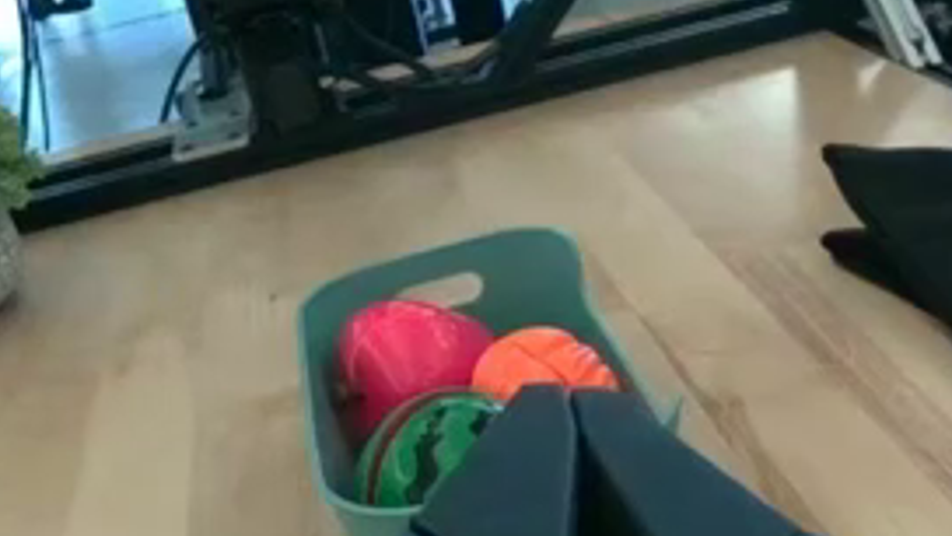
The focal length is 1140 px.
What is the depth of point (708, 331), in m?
0.451
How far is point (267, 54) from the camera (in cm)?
71.9
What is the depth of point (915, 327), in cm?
42.2
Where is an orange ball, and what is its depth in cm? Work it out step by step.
Position in the image: (540, 355)
Edges: (475, 370), (597, 354)
Size in the image = √((597 - 475)² + (370 - 354)²) = 123 px
Real size ≈ 3.9 cm
Depth = focal length · real size / size in the image = 1140 · 3.9 / 123 = 36.1 cm
